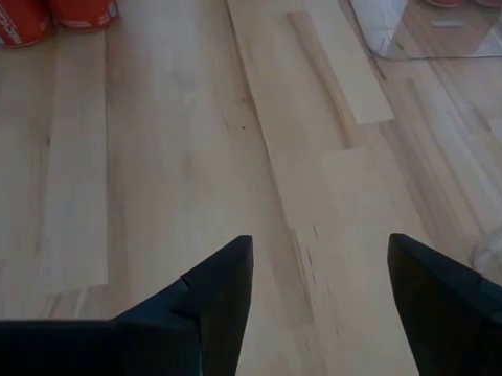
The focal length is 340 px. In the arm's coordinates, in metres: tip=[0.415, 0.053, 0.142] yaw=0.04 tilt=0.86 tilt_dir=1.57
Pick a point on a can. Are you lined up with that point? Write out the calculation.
Can: at (14, 22)
Where the gripper would land if it went straight down: (285, 318)
Error right in the image ≈ -0.259 m
Error up in the image ≈ 0.255 m
Image right, in the arm's axes = (cos(yaw), sin(yaw)) = (cos(0.04), sin(0.04)) = (0.999, 0.040)
Image up, in the arm's axes = (-sin(yaw), cos(yaw)) = (-0.040, 0.999)
Move = error right × image right + error up × image up = -0.259 × (0.999, 0.040) + 0.255 × (-0.040, 0.999) = (-0.269, 0.244) m
Target = tip + move = (0.415, 0.053) + (-0.269, 0.244) = (0.146, 0.297) m
Distance to move = √((-0.269)² + 0.244²) = 0.363 m
Lined up (within 0.02 m)? 0.363 ≥ 0.02, so no
